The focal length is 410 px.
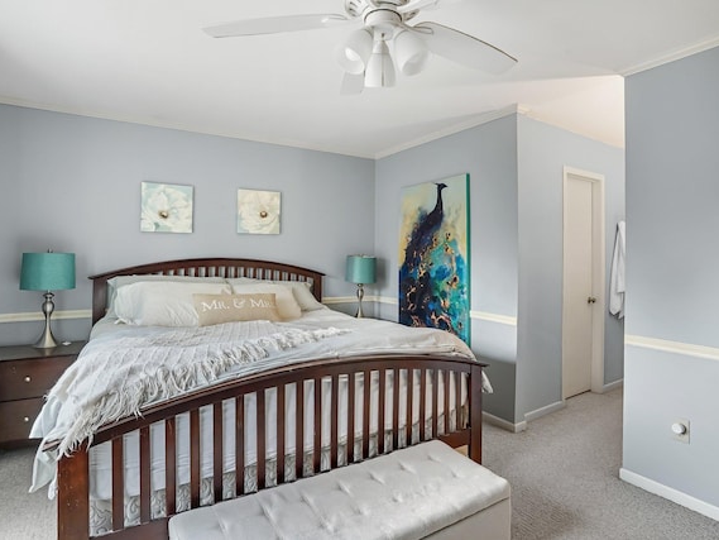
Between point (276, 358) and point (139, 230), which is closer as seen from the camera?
point (276, 358)

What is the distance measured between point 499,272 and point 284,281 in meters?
2.06

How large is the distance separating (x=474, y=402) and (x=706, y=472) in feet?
4.07

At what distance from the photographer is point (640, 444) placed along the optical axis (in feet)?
8.07

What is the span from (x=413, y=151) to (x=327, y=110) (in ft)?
3.98

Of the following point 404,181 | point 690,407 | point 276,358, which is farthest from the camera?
point 404,181

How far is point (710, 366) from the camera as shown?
7.12 ft

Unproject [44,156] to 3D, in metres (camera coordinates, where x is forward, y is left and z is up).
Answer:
(3.24, 2.48, 0.90)

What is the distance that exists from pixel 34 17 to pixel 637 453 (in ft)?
13.3

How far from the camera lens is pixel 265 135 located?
13.4ft

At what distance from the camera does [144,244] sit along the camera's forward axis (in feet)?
11.8

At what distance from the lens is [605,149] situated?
4.04 meters

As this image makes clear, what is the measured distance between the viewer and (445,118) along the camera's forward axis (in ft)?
11.5

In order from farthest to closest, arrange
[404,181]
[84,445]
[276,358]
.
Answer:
[404,181]
[276,358]
[84,445]

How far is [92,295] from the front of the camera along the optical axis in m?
3.39

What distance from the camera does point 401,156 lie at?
174 inches

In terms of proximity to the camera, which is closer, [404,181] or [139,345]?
[139,345]

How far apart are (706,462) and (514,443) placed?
3.70 feet

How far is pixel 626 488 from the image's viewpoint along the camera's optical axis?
7.95ft

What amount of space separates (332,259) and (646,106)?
303cm

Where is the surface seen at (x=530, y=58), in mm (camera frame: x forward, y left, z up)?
(2422, -1005, 1244)

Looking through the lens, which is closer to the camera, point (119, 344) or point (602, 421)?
point (119, 344)

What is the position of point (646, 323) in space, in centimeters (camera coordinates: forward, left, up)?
(245, -171, -32)
